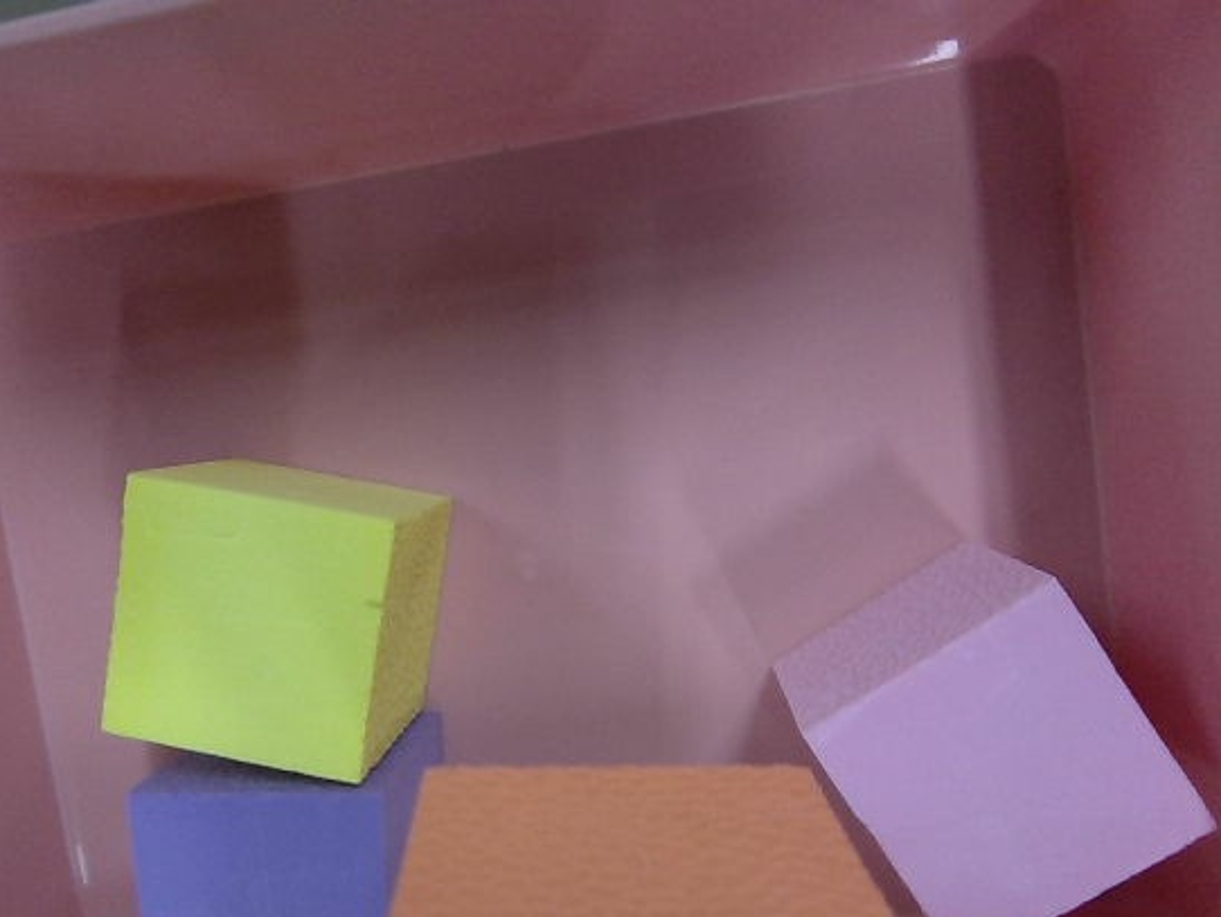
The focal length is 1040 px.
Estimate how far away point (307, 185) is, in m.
0.27
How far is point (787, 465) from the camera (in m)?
0.27
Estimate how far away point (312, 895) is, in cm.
23.9
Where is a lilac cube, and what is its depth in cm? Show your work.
Location: (967, 710)
Edges: (888, 594), (1087, 900)
Apparent span = √((1087 − 888)² + (900 − 594)²) = 365 px
True span ≈ 7.8 cm
Depth = focal length × true span ÷ apparent span = 1040 × 7.8 ÷ 365 = 22.2 cm
